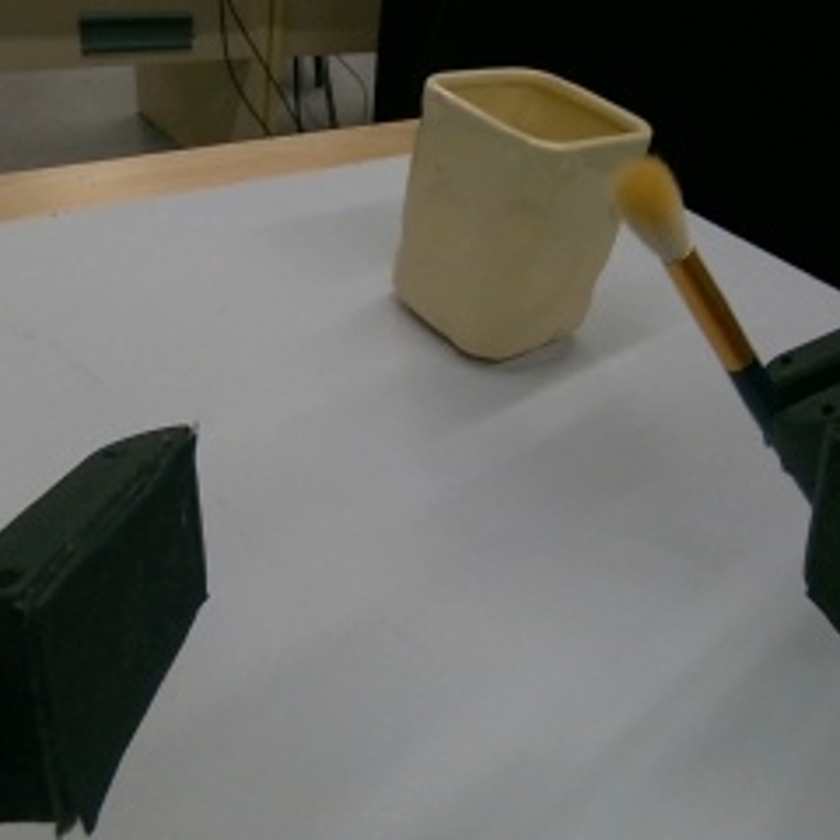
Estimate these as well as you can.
Question: Q: distance between the cup at pixel x=523, y=148 and the brush at pixel x=645, y=187?
Answer: 16.2 cm.

Question: What's the distance from my viewpoint to the cup?
Answer: 29.1 cm.

Question: How wide does the cup measure?
Answer: 9.4 cm.

Question: Work out how long the cup is.
Answer: 13.6 cm.

Question: Where along the depth axis is the brush, counting from the camera?
Answer: 14.0 cm.

